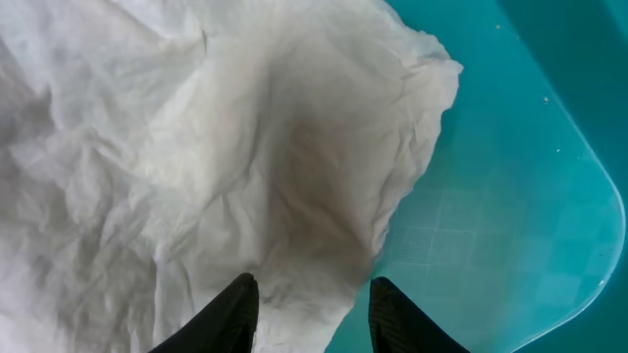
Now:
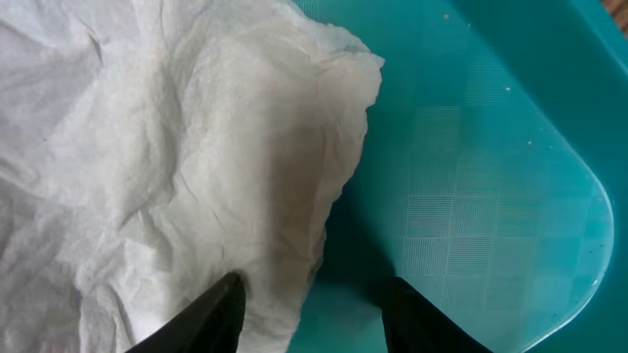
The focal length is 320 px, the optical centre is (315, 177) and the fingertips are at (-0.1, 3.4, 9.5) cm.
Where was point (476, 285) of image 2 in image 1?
[493, 278]
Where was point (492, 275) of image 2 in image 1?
[509, 269]
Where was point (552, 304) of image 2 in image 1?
[560, 300]
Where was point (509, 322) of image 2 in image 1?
[519, 314]
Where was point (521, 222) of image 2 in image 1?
[542, 223]
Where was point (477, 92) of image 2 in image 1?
[519, 101]
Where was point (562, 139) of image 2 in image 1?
[588, 150]
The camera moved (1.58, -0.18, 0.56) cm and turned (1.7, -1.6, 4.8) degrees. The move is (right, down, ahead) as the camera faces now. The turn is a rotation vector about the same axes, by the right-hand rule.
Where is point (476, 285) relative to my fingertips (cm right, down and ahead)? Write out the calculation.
Match in image 1: (493, 278)
Lens distortion: small
Corrected for the turn = (493, 278) rotated by (-1.7, 1.6, -4.8) degrees = (515, 274)
Disparity in x = 515 - 476 = 39 px
Pixels from centre = 515 - 315 = 200 px
Depth = (focal length · move right - pixels from centre · move ahead) / disparity = (320 · 1.58 - 200 · 0.56) / 39 = (505.6 - 112) / 39 = 393.6 / 39 = 10.1 cm
Right of the camera = (x - centre x) · depth / focal length = (476 - 315) · 10.1 / 320 = 5.1 cm
Down from the camera = (y - centre y) · depth / focal length = (285 - 177) · 10.1 / 320 = 3.4 cm
Offset = (right, down, depth) - fingertips = (5.1, 3.4, 10.1) - (-0.1, 3.4, 9.5) = (5.2, 0.0, 0.6) cm
Between the fingers? no
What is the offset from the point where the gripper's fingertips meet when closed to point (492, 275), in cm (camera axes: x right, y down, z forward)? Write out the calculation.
Match in image 1: (509, 269)
Lens distortion: small
Corrected for the turn = (509, 269) rotated by (-1.7, 1.6, -4.8) degrees = (531, 264)
Disparity in x = 531 - 492 = 39 px
Pixels from centre = 531 - 315 = 216 px
Depth = (focal length · move right - pixels from centre · move ahead) / disparity = (320 · 1.58 - 216 · 0.56) / 39 = (505.6 - 120.96) / 39 = 384.64 / 39 = 9.9 cm
Right of the camera = (x - centre x) · depth / focal length = (492 - 315) · 9.9 / 320 = 5.5 cm
Down from the camera = (y - centre y) · depth / focal length = (275 - 177) · 9.9 / 320 = 3.0 cm
Offset = (right, down, depth) - fingertips = (5.5, 3.0, 9.9) - (-0.1, 3.4, 9.5) = (5.6, -0.4, 0.4) cm
Between the fingers? no
